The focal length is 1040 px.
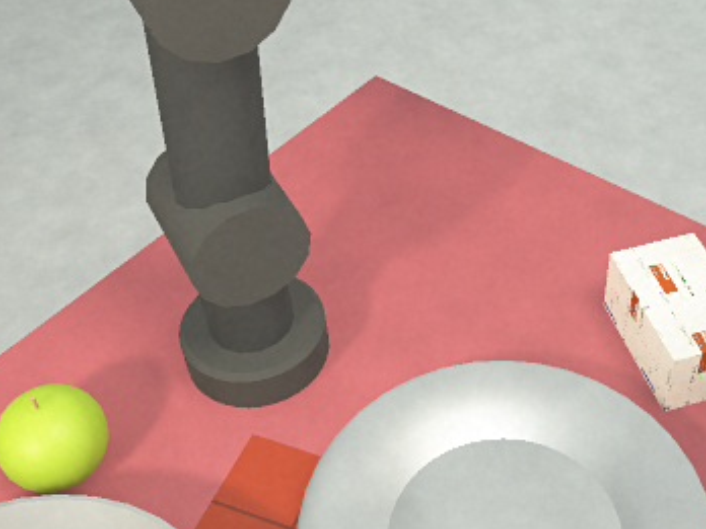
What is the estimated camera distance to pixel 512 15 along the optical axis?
2.163m

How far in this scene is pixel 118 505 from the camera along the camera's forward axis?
0.591 metres

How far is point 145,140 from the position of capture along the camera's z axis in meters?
1.967

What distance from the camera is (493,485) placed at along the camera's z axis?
0.622 meters

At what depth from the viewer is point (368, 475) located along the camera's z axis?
628 millimetres

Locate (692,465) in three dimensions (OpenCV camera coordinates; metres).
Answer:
(0.207, 0.122, 0.623)

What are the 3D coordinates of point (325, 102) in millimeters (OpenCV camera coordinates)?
(-51, -313, 2005)

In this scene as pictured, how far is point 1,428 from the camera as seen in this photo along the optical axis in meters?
0.628

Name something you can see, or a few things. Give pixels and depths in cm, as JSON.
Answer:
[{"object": "box", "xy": [682, 321], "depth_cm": 63.2}]

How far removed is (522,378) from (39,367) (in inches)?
12.79

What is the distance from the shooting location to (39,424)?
0.619 metres

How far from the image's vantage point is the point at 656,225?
0.765 m
